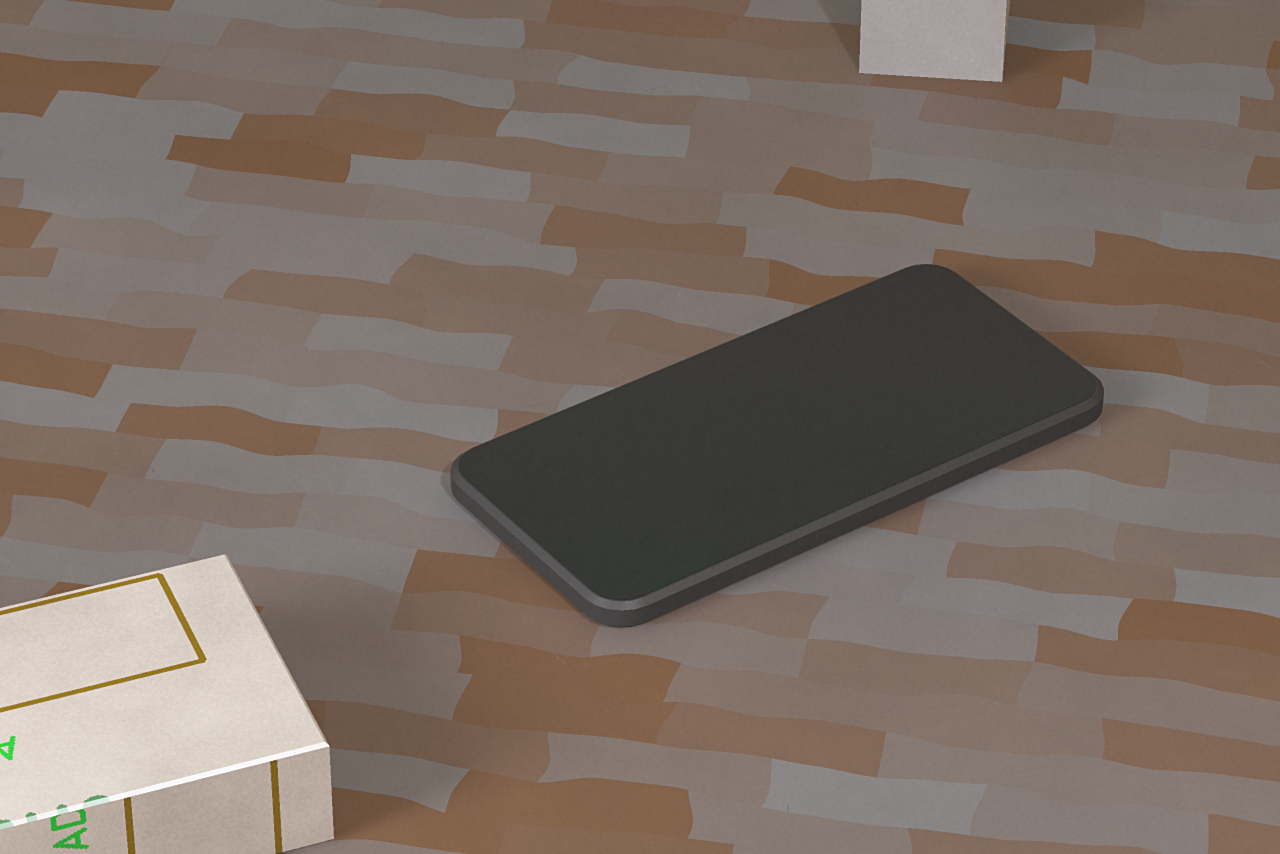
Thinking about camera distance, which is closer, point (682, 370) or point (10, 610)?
point (10, 610)

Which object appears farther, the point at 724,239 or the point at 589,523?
the point at 724,239

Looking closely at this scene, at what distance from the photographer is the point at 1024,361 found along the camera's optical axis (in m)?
1.200

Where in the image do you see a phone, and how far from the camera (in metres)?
(773, 443), 1.171 metres

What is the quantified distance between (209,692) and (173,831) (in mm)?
35

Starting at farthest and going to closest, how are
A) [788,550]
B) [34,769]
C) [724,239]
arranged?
[724,239] > [788,550] > [34,769]

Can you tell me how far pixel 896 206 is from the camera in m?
1.272

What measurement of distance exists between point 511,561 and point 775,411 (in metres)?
0.083

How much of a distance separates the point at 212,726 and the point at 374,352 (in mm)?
189

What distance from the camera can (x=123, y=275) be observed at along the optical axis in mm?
1245

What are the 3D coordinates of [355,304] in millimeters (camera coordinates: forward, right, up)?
(1234, -75, 32)

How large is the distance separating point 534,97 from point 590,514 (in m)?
0.204

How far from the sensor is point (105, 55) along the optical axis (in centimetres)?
133.4

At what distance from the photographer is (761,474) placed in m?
1.161

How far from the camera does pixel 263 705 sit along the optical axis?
1.056 meters

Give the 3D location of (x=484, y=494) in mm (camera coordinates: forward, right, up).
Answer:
(1154, -38, -17)

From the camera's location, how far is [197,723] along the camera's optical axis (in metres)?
1.051

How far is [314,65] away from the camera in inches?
52.34
